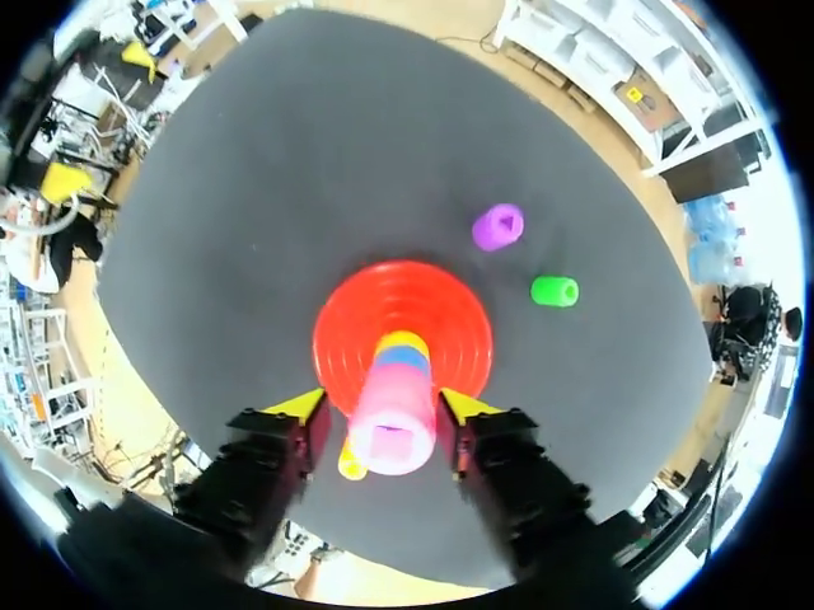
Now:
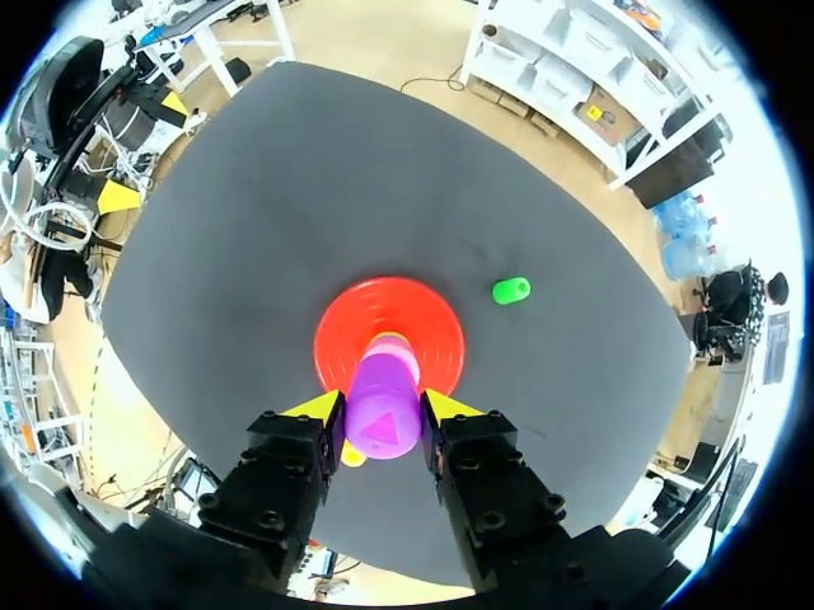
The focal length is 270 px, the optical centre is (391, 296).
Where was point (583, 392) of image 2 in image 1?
[606, 403]
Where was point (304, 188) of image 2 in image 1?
[312, 146]
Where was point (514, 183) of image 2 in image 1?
[562, 158]
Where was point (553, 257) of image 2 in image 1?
[599, 250]
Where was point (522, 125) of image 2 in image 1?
[558, 95]
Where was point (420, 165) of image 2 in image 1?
[453, 125]
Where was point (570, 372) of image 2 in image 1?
[597, 382]
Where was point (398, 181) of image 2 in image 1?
[427, 141]
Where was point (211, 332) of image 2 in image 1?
[205, 311]
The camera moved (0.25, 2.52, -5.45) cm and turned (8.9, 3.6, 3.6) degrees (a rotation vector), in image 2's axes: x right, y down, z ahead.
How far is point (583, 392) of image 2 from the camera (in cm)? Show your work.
Match in image 1: (606, 403)
Lens distortion: too large to triangulate
Depth by eye ≈ 30.5 cm
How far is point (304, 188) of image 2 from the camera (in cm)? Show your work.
Match in image 1: (312, 146)
Lens distortion: too large to triangulate
Depth by eye ≈ 33.0 cm
